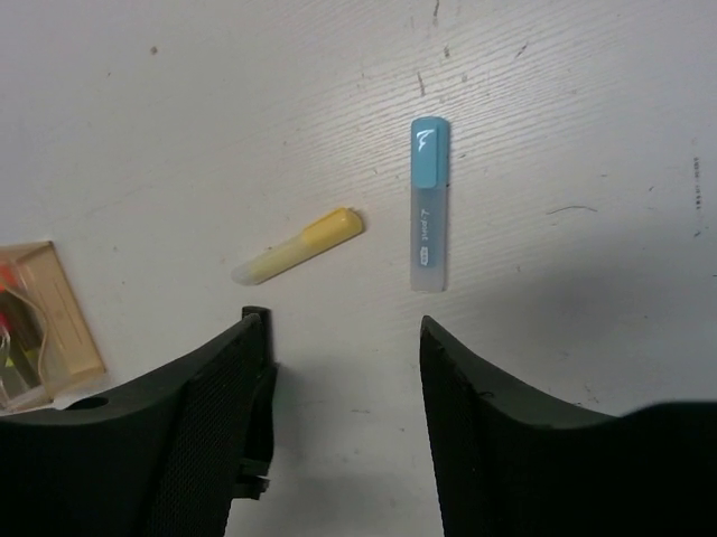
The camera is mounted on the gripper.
The longest visible dimension of the light-blue cap is 5 cm.
